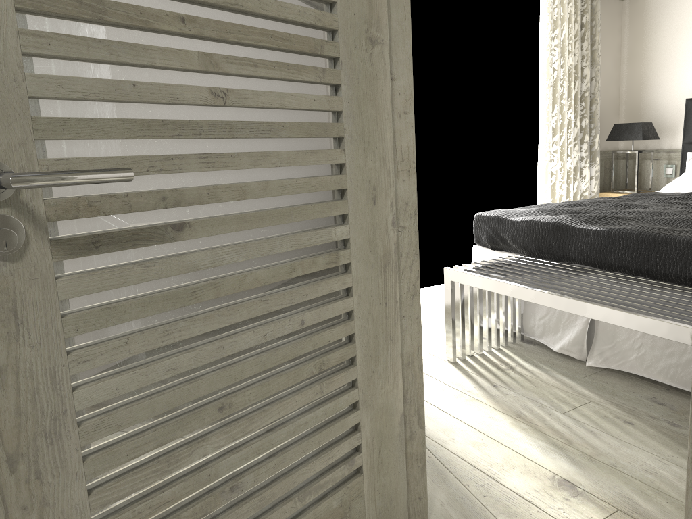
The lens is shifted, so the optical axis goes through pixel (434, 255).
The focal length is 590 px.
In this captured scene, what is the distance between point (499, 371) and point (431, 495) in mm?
1234

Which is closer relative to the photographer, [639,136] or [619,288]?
[619,288]

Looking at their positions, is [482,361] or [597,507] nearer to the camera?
[597,507]

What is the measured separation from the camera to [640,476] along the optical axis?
2.24 meters

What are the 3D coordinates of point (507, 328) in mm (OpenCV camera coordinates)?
(454, 457, 3694)

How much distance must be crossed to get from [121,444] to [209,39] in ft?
2.64

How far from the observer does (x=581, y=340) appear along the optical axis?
3.38 m

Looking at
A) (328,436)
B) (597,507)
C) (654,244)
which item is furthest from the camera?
(654,244)

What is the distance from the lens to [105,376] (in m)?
1.07

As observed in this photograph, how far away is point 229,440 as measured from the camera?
1291 mm

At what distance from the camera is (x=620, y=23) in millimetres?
6248

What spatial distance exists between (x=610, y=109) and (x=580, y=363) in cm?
382

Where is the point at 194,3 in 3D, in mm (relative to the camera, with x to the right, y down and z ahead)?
(-472, -495, 1164)

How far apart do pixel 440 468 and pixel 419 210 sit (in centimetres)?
307

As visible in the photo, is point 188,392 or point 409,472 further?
point 409,472

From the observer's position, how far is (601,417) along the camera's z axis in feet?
8.95

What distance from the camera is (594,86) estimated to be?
5922mm

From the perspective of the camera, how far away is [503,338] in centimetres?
370

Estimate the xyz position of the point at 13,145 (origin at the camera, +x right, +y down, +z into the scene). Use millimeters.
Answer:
(-646, -168, 907)

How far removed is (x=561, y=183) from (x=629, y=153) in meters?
1.06

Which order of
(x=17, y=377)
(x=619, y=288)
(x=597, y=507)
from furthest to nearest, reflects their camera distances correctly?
(x=619, y=288) > (x=597, y=507) > (x=17, y=377)

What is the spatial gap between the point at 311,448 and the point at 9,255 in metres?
0.84

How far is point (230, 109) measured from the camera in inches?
49.2
